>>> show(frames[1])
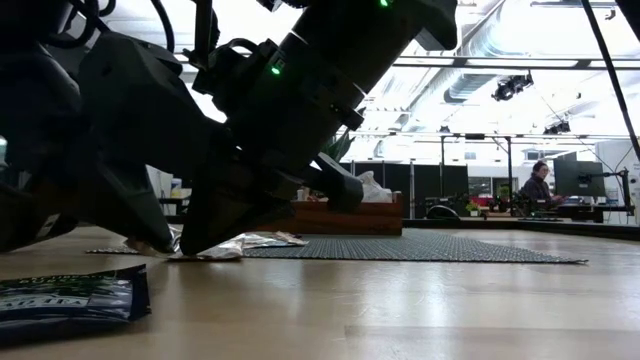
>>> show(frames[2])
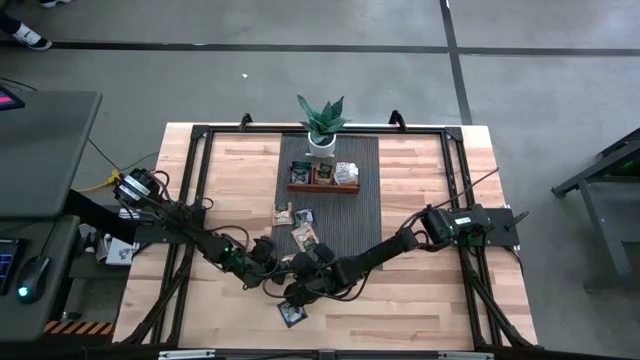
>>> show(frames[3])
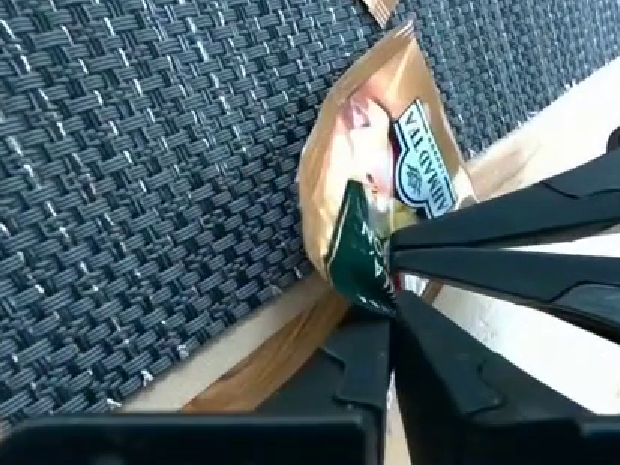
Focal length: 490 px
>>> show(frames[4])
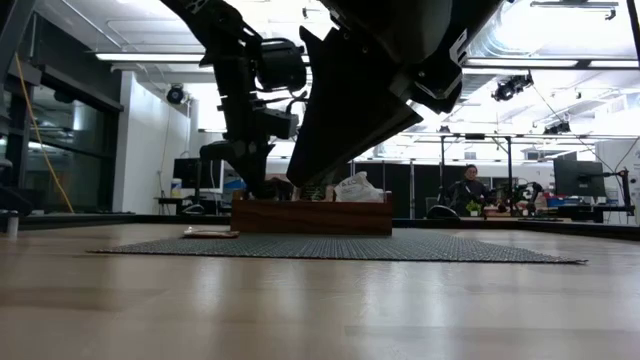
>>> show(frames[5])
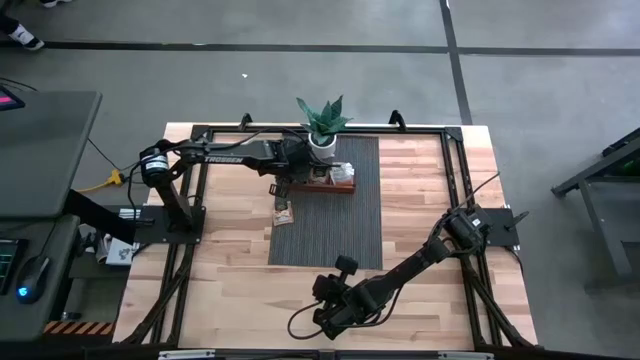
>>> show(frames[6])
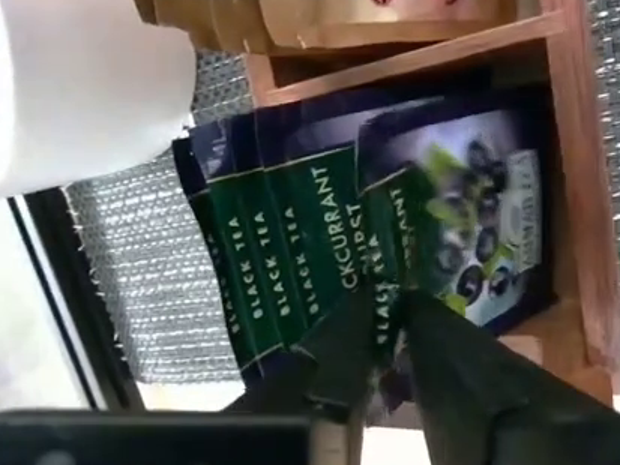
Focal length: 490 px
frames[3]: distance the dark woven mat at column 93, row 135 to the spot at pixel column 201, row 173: 1 in
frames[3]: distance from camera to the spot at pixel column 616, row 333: 4 in
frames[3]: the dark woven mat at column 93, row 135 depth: 4 in
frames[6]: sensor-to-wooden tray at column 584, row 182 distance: 4 in
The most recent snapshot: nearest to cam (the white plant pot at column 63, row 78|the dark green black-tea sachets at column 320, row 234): The dark green black-tea sachets
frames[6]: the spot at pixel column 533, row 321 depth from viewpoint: 5 in
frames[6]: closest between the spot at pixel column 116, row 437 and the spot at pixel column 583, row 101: The spot at pixel column 116, row 437
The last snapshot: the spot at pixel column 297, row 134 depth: 4 in
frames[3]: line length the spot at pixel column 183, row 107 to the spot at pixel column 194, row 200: 1 in
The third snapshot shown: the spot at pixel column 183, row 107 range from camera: 5 in
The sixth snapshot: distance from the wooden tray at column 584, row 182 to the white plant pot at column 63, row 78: 6 in
